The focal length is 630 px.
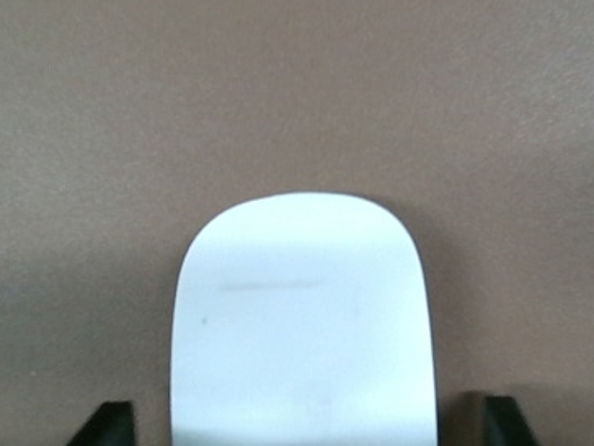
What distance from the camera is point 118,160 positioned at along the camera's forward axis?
6.29 inches

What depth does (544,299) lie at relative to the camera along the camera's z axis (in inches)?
5.78

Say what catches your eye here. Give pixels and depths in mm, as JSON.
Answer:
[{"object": "mouse", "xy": [307, 383], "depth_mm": 145}]

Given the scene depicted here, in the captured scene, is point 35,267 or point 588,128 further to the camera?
point 35,267

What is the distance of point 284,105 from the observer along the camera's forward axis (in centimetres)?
15.3

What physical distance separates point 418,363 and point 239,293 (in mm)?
44

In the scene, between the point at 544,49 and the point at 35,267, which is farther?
the point at 35,267

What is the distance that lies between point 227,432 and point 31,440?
5.5cm

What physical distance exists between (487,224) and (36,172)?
11.2 centimetres

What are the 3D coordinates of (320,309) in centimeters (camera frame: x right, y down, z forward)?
(0.6, 1.9, 14.5)

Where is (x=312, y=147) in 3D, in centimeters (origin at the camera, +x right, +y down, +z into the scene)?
(0.4, -1.8, 15.2)

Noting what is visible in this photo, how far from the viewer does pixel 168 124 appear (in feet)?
0.516

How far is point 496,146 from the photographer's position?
146mm

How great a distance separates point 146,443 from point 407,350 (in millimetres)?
70

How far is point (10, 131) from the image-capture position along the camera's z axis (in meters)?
0.163

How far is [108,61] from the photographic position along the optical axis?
0.158m

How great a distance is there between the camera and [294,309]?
0.479 feet
